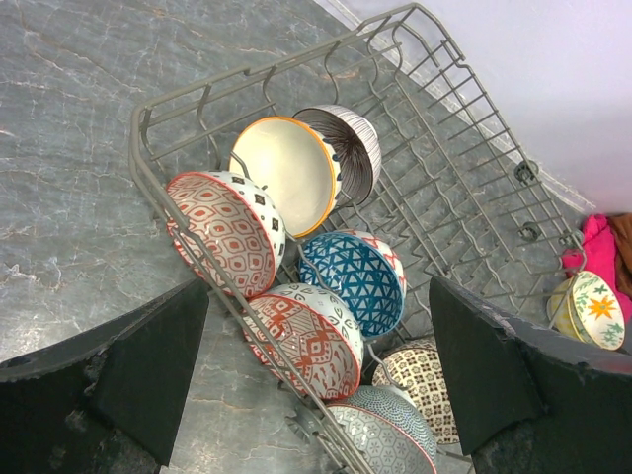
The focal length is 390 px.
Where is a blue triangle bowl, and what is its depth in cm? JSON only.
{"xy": [351, 281], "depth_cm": 39.0}
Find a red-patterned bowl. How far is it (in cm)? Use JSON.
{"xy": [307, 341], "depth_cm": 35.1}
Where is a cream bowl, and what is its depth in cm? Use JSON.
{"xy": [287, 173], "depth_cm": 36.5}
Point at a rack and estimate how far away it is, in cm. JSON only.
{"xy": [464, 178], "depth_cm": 60.7}
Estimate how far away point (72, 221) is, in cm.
32.5
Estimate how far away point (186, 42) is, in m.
0.42
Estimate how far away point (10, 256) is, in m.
0.30
